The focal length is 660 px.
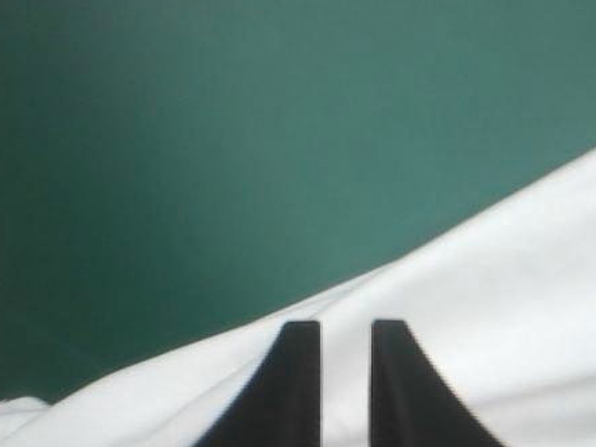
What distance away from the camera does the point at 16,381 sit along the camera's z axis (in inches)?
11.65

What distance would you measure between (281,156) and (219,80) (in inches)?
1.87

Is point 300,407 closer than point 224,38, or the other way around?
point 300,407

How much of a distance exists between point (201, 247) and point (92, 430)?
0.286ft

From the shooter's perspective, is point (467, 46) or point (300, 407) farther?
point (467, 46)

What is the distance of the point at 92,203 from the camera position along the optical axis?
1.008 ft

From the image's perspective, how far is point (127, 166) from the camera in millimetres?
310

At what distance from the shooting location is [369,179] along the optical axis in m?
0.311

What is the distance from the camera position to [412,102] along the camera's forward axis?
31.7cm

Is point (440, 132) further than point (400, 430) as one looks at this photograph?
Yes

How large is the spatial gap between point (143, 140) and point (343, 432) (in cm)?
15.9

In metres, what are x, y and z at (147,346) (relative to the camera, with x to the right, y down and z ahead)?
(-0.065, 0.053, 0.298)

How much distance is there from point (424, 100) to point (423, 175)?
3.8 cm

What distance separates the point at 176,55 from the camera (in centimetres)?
31.9

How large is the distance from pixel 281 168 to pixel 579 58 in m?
0.158

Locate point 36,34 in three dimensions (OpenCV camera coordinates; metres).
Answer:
(-0.121, -0.089, 0.319)

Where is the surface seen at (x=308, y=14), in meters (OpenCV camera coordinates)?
(0.005, -0.103, 0.323)

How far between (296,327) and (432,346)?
195mm

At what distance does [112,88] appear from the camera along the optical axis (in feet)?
1.035

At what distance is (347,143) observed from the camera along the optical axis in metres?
0.313

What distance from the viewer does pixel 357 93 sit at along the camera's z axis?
1.040 ft
